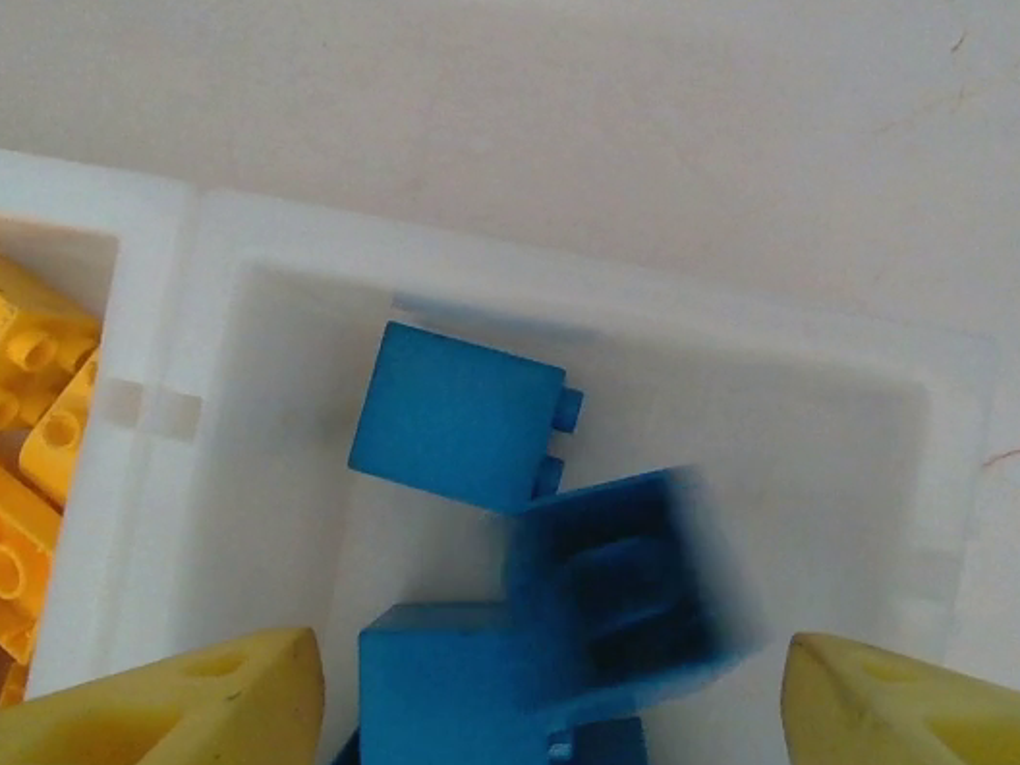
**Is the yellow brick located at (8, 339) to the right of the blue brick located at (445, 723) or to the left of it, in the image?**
left

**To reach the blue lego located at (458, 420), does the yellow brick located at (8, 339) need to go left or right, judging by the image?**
right

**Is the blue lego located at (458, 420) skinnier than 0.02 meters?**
no

